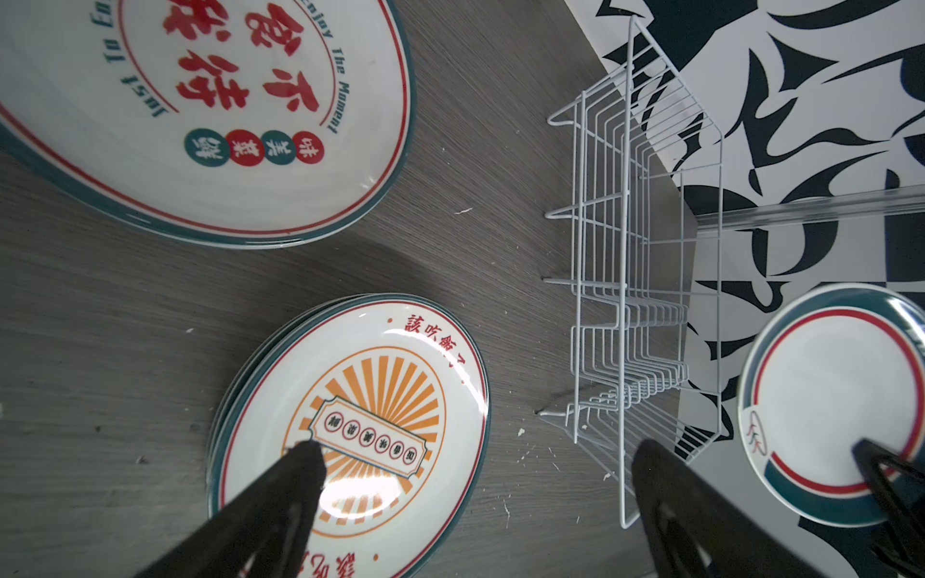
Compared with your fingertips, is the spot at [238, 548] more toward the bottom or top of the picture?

bottom

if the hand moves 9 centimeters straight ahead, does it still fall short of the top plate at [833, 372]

yep

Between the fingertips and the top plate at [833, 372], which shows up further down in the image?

the fingertips

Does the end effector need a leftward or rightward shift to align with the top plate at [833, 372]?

right

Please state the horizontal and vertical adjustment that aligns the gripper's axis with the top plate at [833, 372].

right 30.2 centimeters, down 9.9 centimeters

